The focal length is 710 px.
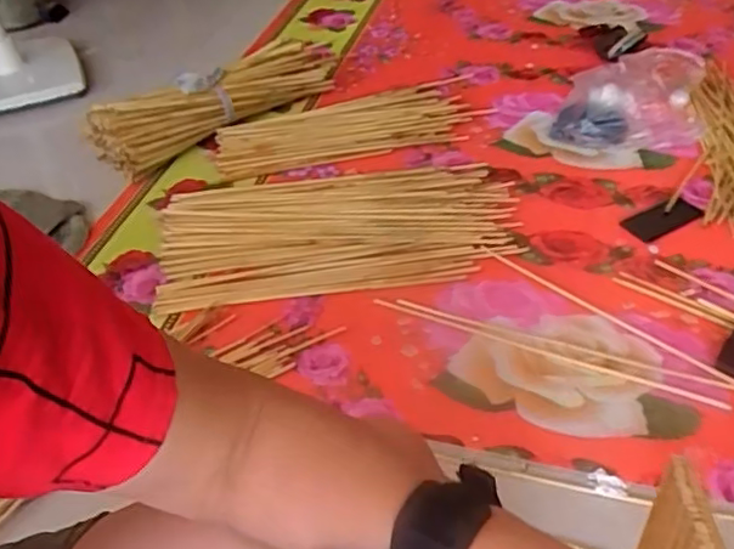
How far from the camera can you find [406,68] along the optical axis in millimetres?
1825

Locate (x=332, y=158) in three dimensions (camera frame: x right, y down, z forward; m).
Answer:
(-0.074, -0.247, 1.512)

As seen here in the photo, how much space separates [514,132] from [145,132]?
0.800 meters

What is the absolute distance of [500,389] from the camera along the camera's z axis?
1065 millimetres

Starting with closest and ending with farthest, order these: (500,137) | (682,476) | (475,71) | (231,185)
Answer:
1. (682,476)
2. (231,185)
3. (500,137)
4. (475,71)

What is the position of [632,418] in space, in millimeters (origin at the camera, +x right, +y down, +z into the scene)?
(382, 207, 1024)

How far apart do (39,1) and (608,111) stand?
5.242 feet

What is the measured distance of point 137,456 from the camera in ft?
1.050

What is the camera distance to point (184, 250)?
4.191 feet

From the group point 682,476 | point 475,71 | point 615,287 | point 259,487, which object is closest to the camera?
point 259,487

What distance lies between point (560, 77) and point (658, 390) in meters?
1.006

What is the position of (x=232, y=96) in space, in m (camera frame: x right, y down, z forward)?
(-0.291, -0.385, 1.539)

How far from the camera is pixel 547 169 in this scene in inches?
58.82

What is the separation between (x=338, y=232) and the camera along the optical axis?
128.7cm

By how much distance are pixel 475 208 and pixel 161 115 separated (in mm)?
669

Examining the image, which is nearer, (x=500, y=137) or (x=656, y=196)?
(x=656, y=196)

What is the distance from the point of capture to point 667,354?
3.657ft

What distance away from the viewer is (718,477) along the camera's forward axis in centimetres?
94.7

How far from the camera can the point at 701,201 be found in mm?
1404

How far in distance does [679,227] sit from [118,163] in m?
1.115

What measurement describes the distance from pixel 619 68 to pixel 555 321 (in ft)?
2.460

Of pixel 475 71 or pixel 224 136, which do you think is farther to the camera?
pixel 475 71

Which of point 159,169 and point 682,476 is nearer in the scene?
point 682,476
